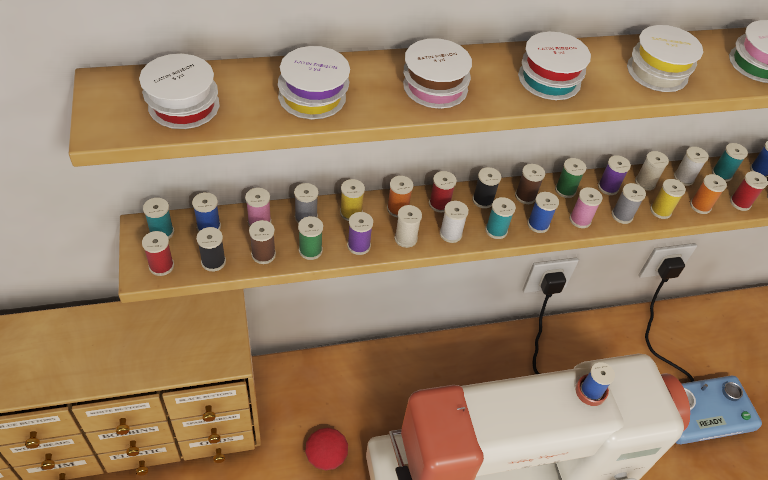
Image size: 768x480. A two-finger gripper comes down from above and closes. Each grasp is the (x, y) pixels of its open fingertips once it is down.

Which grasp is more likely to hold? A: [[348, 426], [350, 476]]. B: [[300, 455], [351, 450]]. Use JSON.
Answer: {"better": "B", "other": "slips"}

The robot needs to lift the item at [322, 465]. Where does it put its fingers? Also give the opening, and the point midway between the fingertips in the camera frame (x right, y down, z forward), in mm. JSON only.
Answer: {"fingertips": [[299, 452], [353, 454]], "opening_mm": 87, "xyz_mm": [-93, 342, 1180]}

